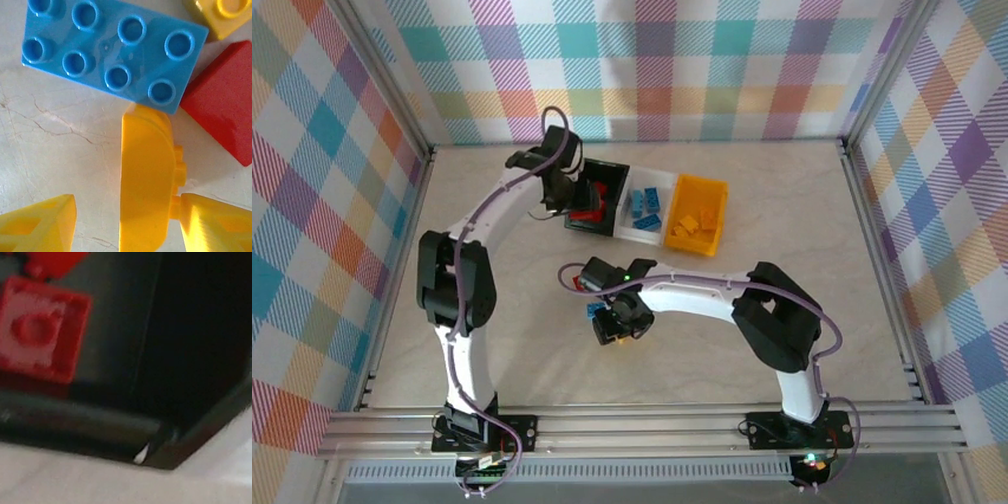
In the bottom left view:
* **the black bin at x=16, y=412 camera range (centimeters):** 16.4
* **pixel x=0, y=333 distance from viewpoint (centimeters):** 17.7
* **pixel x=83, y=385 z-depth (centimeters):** 20.3
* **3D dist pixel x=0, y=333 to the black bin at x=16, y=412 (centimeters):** 3.1
